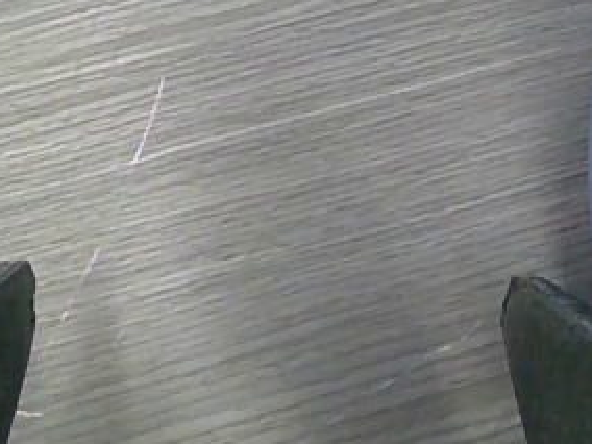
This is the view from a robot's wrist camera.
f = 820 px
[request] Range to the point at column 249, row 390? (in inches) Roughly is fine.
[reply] That's 7 inches.
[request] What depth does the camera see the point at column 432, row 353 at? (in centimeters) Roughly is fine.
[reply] Its depth is about 19 centimeters.
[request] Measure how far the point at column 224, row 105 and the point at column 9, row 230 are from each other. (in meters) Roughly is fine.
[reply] Just about 0.07 meters.
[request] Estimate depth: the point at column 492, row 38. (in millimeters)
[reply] Depth: 233 millimeters.
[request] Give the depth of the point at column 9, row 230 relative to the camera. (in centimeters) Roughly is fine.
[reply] I'd say 21 centimeters.
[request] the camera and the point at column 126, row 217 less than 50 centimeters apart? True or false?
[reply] True.
